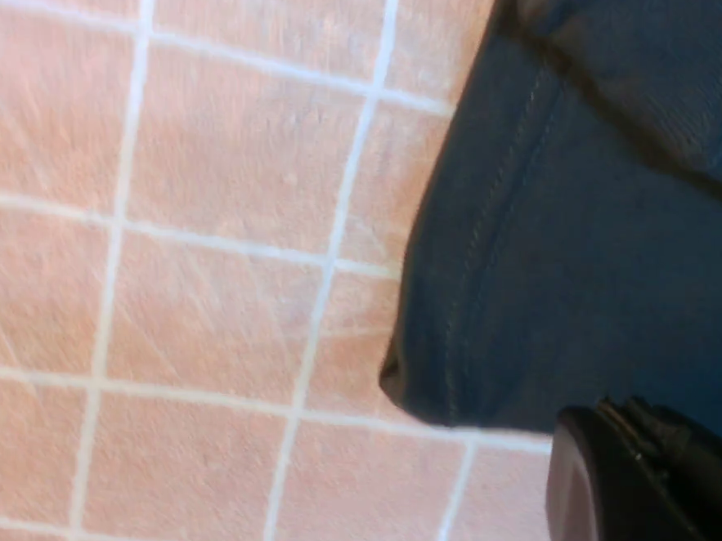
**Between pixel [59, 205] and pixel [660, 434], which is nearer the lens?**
pixel [660, 434]

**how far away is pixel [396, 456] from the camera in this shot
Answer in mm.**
190

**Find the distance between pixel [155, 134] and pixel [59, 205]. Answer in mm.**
26

